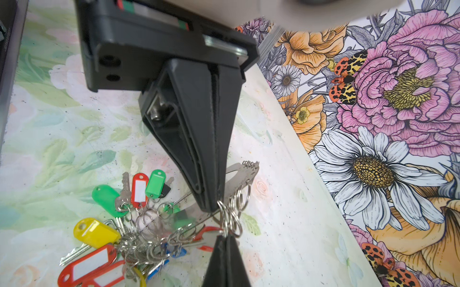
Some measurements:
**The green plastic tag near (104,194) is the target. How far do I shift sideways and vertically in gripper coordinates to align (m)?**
Left: 0.150 metres; down: 0.049 metres.

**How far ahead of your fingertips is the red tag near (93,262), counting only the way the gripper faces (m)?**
Approx. 0.037 metres.

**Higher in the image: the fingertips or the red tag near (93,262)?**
The fingertips.

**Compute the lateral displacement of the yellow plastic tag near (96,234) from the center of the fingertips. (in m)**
Left: 0.134 metres.

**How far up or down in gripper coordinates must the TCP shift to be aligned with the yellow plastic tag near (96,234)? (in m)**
Down: 0.062 metres.

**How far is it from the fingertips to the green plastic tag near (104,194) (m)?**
Approx. 0.186 metres.

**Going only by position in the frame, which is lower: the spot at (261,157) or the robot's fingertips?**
The robot's fingertips.

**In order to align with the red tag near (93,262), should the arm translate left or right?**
Left.

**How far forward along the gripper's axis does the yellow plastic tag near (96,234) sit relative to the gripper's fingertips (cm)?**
Approx. 5.5 centimetres.

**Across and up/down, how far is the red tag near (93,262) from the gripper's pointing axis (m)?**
Left: 0.131 metres; down: 0.077 metres.

